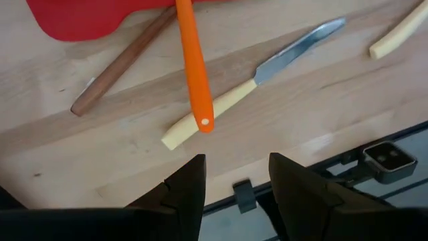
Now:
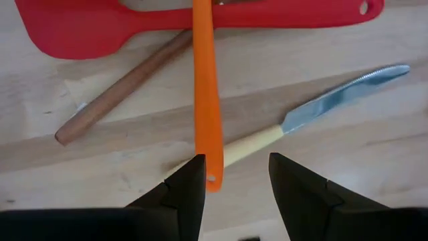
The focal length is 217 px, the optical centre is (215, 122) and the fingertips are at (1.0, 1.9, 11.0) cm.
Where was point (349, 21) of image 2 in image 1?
out of view
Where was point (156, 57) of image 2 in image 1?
[149, 31]
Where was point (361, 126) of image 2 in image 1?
[316, 73]
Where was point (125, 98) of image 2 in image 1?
[126, 70]
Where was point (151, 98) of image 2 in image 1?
[148, 68]
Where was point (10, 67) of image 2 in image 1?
[23, 54]
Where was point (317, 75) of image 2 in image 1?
[275, 34]
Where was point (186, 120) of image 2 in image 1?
[178, 84]
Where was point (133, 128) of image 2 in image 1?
[135, 96]
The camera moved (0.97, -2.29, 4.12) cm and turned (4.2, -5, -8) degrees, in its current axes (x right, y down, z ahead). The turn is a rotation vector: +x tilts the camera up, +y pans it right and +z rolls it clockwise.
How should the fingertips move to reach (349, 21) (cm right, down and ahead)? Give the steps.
Match in image 1: out of view, so can't triangulate
Depth: about 13.1 cm
Right of the camera: about 8.2 cm
Down from the camera: about -6.2 cm
Offset = (right, down, depth) - fingertips = (8.2, -6.2, 13.1) - (1.0, 1.9, 11.0) = (7.2, -8.1, 2.1) cm
Between the fingers? no
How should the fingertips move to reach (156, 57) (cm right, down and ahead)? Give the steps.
Match in image 1: (149, 31)
Lens distortion: small
Corrected for the turn = (149, 31) rotated by (-4.2, 5, 8) degrees = (182, 44)
Parallax in x = 182 - 156 = 26 px
Pixels from centre = 182 - 215 = -33 px
Depth = (focal length * move right - pixels from centre * move ahead) / parallax = (217 * 0.97 - (-33) * 4.12) / 26 = (210.49 - (-135.96)) / 26 = 346.45 / 26 = 13.3 cm
Right of the camera = (x - centre x) * depth / focal length = (156 - 215) * 13.3 / 217 = -3.6 cm
Down from the camera = (y - centre y) * depth / focal length = (57 - 122) * 13.3 / 217 = -4.0 cm
Offset = (right, down, depth) - fingertips = (-3.6, -4.0, 13.3) - (1.0, 1.9, 11.0) = (-4.6, -5.9, 2.3) cm
Between the fingers? no
